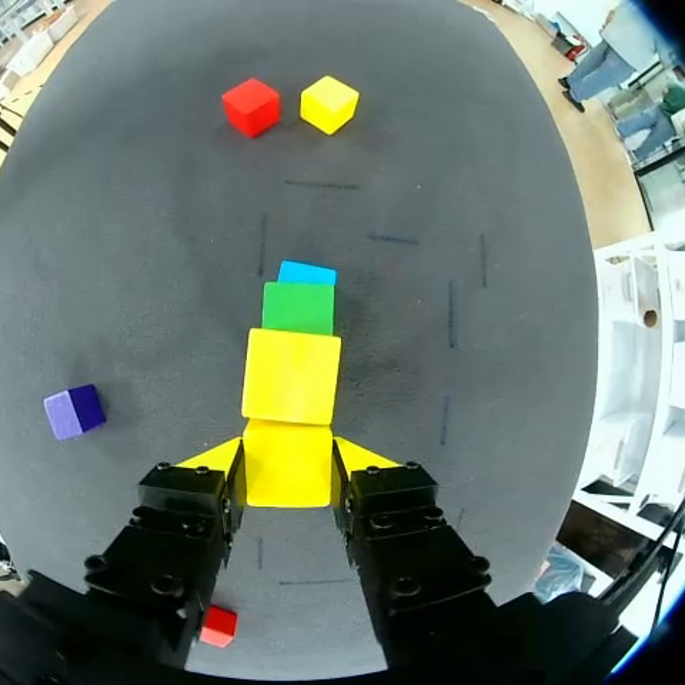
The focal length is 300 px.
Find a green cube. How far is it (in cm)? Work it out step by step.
Pixel: (297, 307)
Edges: (263, 308), (333, 308)
Apparent span = 333 − 263 = 70 px
Actual span ≈ 2.9 cm
Distance = focal length × actual span ÷ apparent span = 300 × 2.9 ÷ 70 = 12.4 cm
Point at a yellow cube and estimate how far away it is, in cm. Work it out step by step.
Pixel: (291, 367)
Edges: (246, 372), (335, 381)
Apparent span = √((335 − 246)² + (381 − 372)²) = 89 px
Actual span ≈ 2.9 cm
Distance = focal length × actual span ÷ apparent span = 300 × 2.9 ÷ 89 = 9.8 cm
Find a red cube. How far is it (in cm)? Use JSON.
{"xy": [253, 103], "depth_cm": 15.8}
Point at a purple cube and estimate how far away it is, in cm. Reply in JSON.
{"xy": [72, 410], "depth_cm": 14.7}
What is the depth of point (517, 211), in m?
0.194
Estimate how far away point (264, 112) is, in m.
0.167
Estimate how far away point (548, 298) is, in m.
0.193
